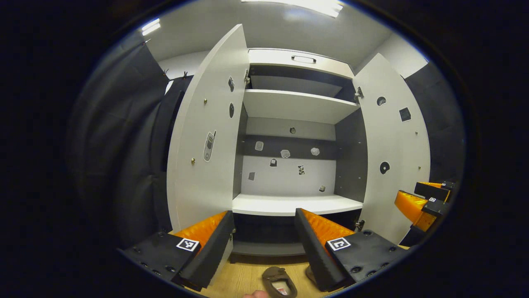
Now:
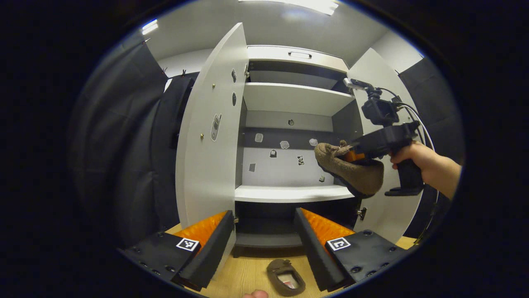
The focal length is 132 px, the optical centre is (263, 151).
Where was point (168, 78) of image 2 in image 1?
[170, 79]
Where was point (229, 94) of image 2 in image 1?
[226, 104]
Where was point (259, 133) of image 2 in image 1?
[260, 141]
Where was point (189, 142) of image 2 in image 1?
[178, 172]
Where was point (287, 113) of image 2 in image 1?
[288, 121]
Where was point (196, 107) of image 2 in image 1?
[183, 131]
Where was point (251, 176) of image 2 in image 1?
[250, 185]
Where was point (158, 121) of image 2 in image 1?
[158, 124]
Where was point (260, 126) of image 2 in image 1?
[261, 133]
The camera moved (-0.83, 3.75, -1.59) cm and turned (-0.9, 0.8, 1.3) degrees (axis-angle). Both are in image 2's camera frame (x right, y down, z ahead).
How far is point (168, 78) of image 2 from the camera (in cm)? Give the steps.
Same point in image 1: (170, 79)
Lens distortion: too large to triangulate
Depth by eye ≈ 84.0 cm
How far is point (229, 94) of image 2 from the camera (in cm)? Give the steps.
Same point in image 1: (226, 104)
Lens distortion: too large to triangulate
Depth by eye ≈ 27.9 cm
